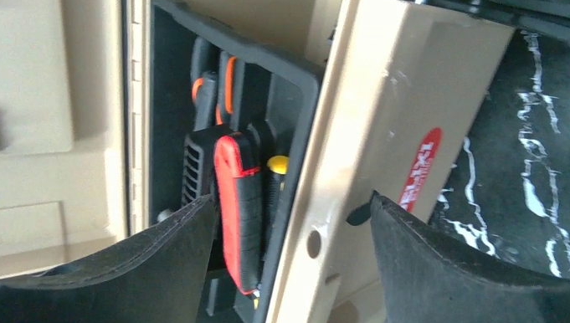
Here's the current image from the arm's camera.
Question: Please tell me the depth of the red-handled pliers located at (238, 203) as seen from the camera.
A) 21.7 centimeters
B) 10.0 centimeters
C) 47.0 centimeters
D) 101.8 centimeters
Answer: A

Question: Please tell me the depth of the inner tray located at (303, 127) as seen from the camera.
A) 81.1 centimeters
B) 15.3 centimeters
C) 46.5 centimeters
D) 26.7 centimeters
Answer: B

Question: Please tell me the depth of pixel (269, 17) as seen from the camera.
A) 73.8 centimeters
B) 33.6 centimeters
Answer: B

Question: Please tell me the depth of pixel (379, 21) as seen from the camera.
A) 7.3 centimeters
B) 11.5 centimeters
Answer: B

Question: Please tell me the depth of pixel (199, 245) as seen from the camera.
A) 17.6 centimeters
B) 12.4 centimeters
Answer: B

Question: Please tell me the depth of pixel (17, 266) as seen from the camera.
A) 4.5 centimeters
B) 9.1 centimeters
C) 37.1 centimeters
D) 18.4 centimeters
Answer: C

